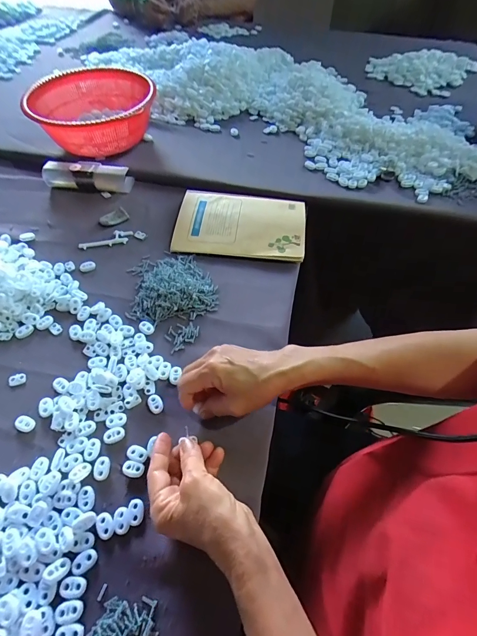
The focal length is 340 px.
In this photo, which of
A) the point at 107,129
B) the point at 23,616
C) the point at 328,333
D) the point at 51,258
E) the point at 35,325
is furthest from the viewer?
the point at 328,333

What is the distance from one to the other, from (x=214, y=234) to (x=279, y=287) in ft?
0.46

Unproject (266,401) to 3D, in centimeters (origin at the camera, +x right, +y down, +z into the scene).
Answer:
(2.8, 8.5, 34.2)

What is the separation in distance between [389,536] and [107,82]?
3.116 ft

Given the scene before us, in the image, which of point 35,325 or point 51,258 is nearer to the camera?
point 35,325

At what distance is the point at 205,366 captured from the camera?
1.091 feet

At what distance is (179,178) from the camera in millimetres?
623

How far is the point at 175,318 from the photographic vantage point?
18.23 inches

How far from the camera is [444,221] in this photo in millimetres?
574

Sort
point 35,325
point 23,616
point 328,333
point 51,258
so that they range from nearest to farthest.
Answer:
1. point 23,616
2. point 35,325
3. point 51,258
4. point 328,333

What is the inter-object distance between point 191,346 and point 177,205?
290 millimetres

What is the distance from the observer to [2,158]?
696mm

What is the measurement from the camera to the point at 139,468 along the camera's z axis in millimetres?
349

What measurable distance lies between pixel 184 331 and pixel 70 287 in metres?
0.19

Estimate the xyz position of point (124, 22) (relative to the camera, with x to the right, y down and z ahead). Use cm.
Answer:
(-40.4, -105.0, 119.3)

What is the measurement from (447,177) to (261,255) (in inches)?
15.35

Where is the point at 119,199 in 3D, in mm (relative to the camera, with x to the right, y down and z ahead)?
(-221, -220, 625)

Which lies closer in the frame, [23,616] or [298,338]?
[23,616]

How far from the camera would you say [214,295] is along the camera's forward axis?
48.4 centimetres

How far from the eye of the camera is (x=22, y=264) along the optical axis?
50.8cm

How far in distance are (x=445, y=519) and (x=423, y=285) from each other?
536 mm

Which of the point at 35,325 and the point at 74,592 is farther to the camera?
the point at 35,325

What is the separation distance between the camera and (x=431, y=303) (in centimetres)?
71.7
